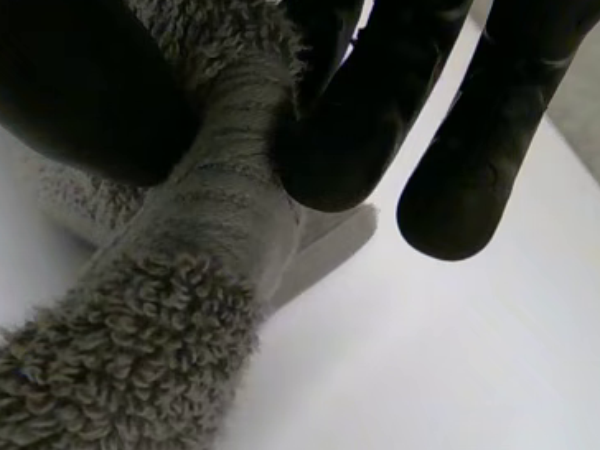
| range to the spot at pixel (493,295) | 46 cm |
